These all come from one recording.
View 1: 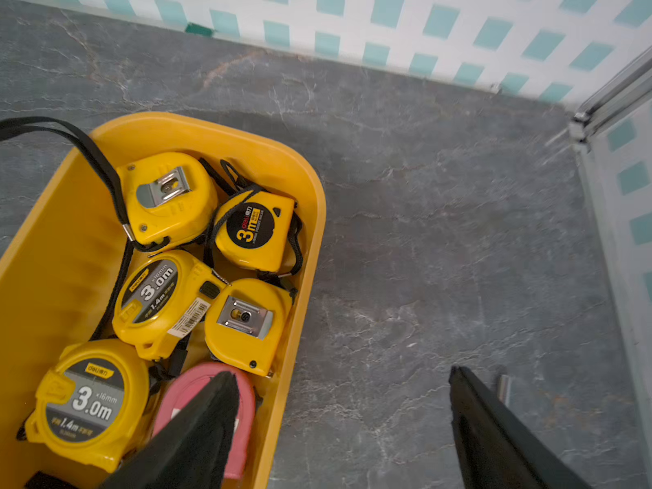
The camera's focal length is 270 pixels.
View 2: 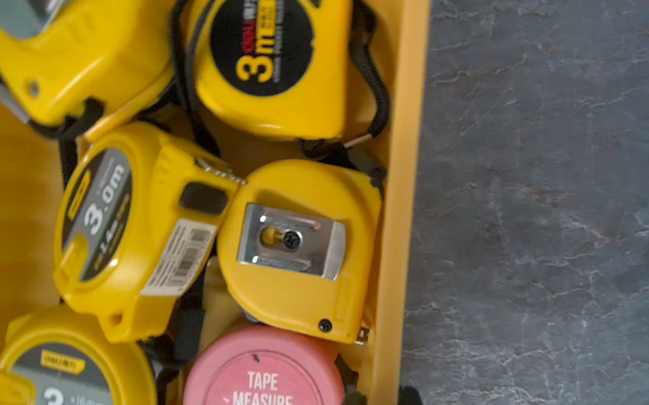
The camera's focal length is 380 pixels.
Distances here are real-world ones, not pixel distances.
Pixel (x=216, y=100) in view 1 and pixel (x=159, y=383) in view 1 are 24.4 cm apart.
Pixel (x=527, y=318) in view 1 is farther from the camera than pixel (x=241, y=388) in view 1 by 5.3 cm.
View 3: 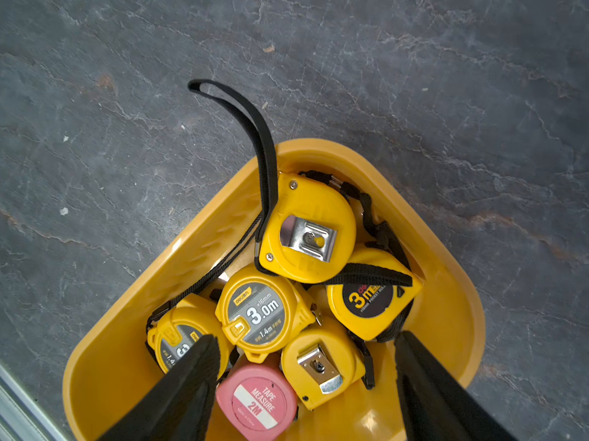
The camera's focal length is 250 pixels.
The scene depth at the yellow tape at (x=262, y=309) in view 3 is 17.6 cm.
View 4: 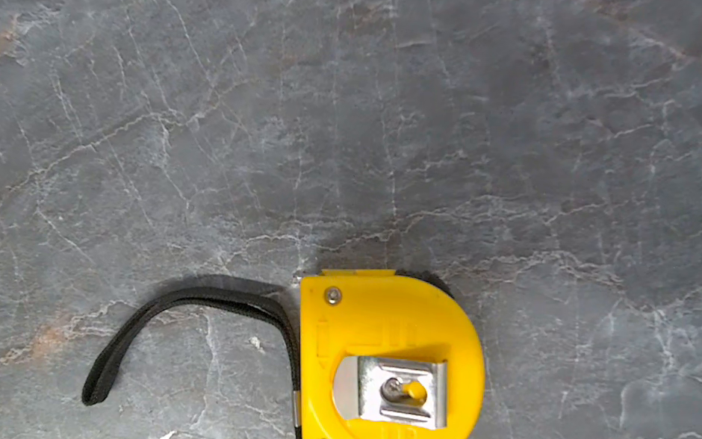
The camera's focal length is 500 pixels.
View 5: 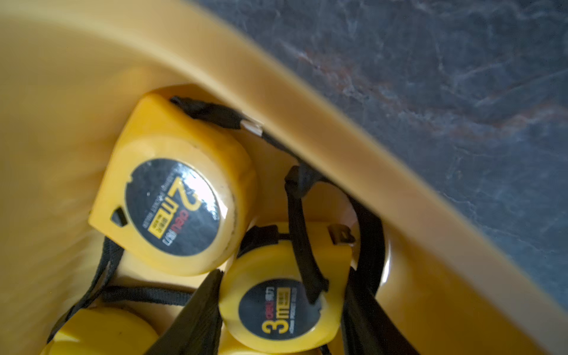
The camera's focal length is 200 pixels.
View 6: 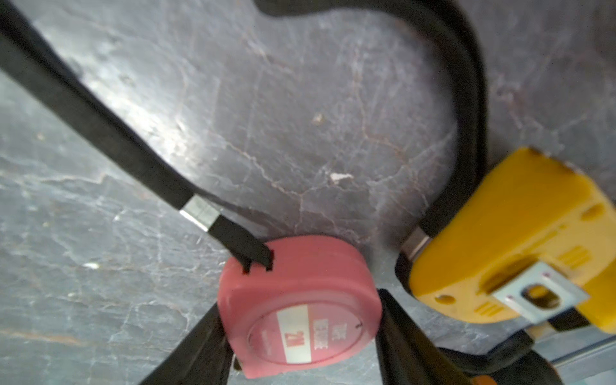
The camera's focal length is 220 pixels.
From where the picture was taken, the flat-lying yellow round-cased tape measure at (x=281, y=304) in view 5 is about 8.0 cm away.
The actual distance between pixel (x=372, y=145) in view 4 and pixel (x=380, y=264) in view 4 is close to 3.7 cm.
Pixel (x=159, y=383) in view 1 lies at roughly 18.6 cm from the camera.
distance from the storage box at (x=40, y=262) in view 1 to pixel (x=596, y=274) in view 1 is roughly 45.5 cm
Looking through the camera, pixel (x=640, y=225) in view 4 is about 16.9 cm away.
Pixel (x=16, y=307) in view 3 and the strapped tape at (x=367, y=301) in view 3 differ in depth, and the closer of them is the strapped tape at (x=367, y=301) in view 3.
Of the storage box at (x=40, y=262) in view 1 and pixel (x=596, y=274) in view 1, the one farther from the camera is pixel (x=596, y=274) in view 1.
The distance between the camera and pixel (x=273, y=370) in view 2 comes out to 12.5 cm.
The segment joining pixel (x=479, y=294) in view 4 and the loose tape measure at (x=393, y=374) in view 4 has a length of 4.3 cm.
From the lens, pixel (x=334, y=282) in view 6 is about 6.8 cm away.
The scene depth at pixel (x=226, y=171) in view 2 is 12.3 cm.
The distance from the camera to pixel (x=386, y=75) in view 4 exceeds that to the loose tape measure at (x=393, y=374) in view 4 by 2.6 cm.
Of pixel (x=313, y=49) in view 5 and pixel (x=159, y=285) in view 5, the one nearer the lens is pixel (x=313, y=49) in view 5.
